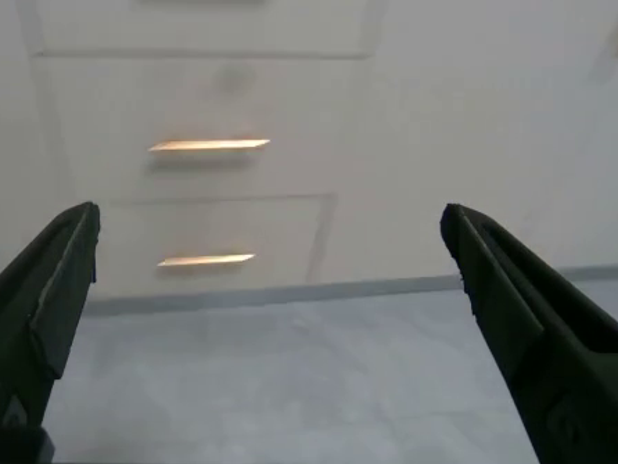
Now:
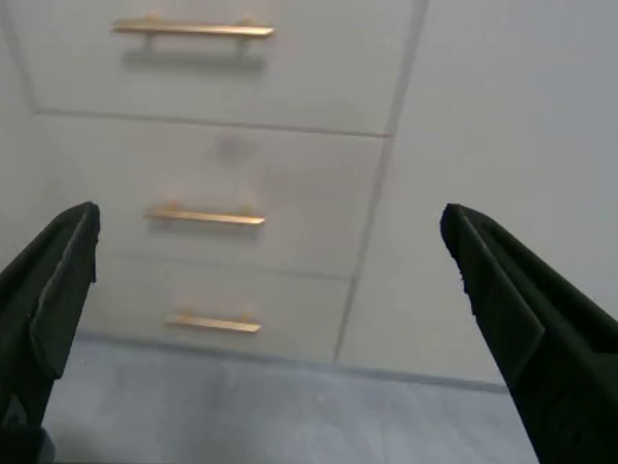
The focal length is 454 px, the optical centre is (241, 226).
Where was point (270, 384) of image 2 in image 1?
[262, 310]
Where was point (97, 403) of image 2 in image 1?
[105, 362]
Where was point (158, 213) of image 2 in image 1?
[164, 150]
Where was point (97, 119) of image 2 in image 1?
[111, 58]
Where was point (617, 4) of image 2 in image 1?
out of view
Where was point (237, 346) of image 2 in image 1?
[223, 286]
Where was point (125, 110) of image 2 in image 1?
[140, 46]
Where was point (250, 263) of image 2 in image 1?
[241, 193]
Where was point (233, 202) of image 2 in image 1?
[231, 131]
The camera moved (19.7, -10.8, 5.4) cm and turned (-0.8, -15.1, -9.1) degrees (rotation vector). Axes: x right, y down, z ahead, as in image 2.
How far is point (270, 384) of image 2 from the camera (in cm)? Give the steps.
Same point in image 1: (262, 310)
Lens distortion: small
Corrected for the turn = (262, 310) rotated by (0.8, 15.1, 9.1) degrees = (372, 319)
Shift in x = 372 - 270 = 102 px
Pixels from centre = 372 - 241 = 131 px
Depth = (focal length * move right - pixels from centre * move ahead) / shift = (454 * 19.7 - 131 * 5.4) / 102 = (8943.8 - 707.4) / 102 = 8236.4 / 102 = 80.7 cm
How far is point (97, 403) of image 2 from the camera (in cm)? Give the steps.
Same point in image 1: (105, 362)
Lens distortion: small
Corrected for the turn = (105, 362) rotated by (0.8, 15.1, 9.1) degrees = (210, 336)
Shift in x = 210 - 97 = 113 px
Pixels from centre = 210 - 241 = -31 px
Depth = (focal length * move right - pixels from centre * move ahead) / shift = (454 * 19.7 - (-31) * 5.4) / 113 = (8943.8 - (-167.4)) / 113 = 9111.2 / 113 = 80.6 cm
